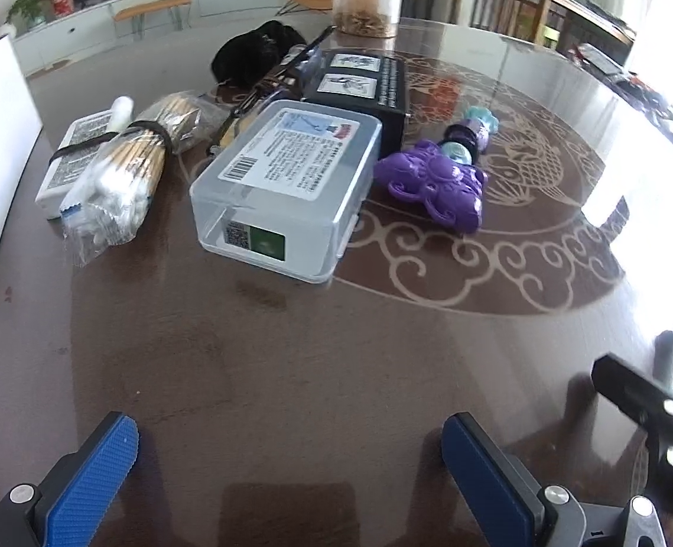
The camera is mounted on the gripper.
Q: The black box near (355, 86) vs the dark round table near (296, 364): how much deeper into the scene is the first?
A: 6.9 cm
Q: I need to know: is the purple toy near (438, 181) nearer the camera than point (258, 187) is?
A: nope
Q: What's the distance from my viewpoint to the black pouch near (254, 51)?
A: 23.9 cm
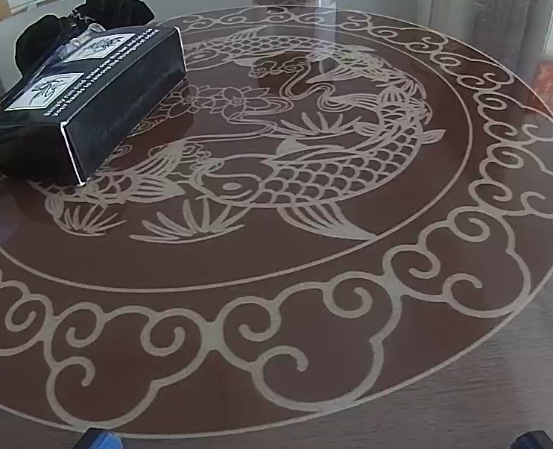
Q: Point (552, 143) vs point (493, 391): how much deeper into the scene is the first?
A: 8.9 cm
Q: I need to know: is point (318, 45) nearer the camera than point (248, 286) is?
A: nope
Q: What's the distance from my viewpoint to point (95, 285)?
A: 15.5 cm
